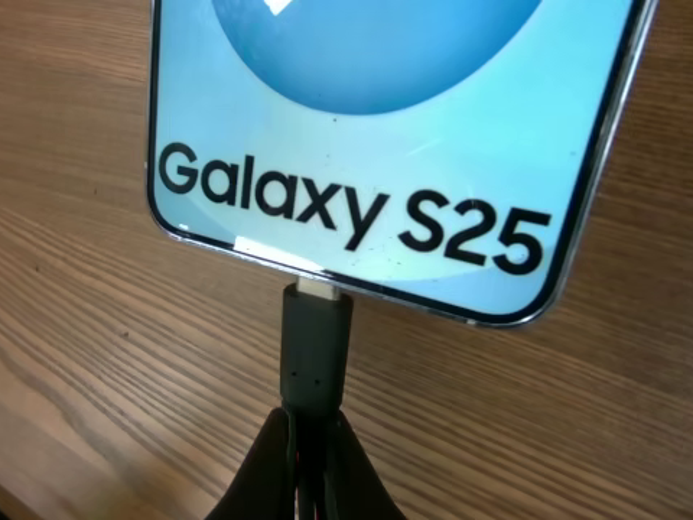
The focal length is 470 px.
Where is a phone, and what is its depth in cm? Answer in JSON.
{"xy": [381, 130], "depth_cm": 6.5}
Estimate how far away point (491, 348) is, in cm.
22.9
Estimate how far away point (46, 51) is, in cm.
36.6
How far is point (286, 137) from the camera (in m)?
0.07
